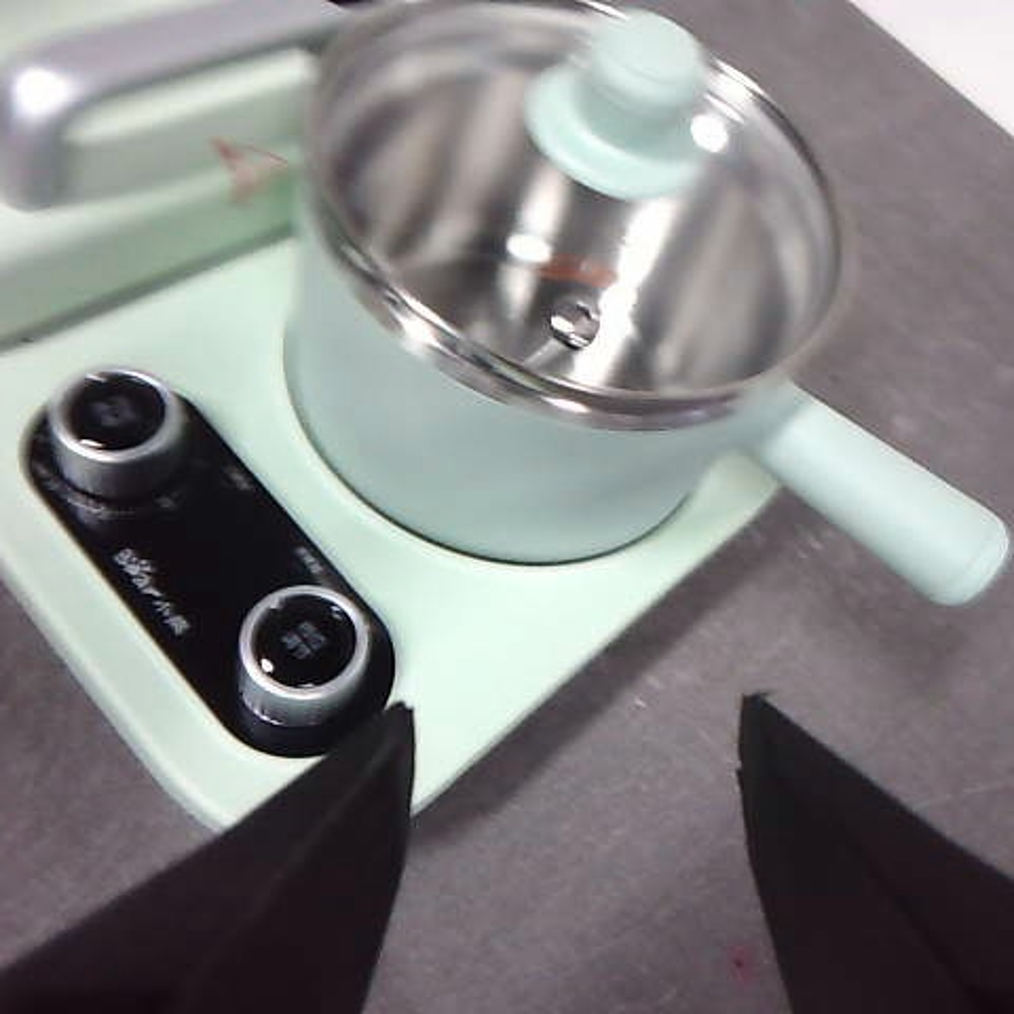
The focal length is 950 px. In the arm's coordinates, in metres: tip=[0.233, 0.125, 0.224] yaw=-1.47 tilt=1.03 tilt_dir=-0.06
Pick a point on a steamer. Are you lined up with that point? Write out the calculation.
Steamer: at (516, 423)
Spot straight below the gripper: (390, 1000)
Gap right in the image ≈ 0.002 m
Gap up in the image ≈ 0.111 m
Image right, in the arm's axes = (cos(yaw), sin(yaw)) = (cos(-1.47), sin(-1.47)) = (0.101, -0.995)
Image up, in the arm's axes = (-sin(yaw), cos(yaw)) = (0.995, 0.101)
Move = gap right × image right + gap up × image up = 0.002 × (0.101, -0.995) + 0.111 × (0.995, 0.101) = (0.111, 0.009) m
Goal = tip + move = (0.233, 0.125) + (0.111, 0.009) = (0.344, 0.134) m
Length of the move = √(0.111² + 0.009²) = 0.111 m
Lined up (within 0.02 m)? 0.111 ≥ 0.02, so no
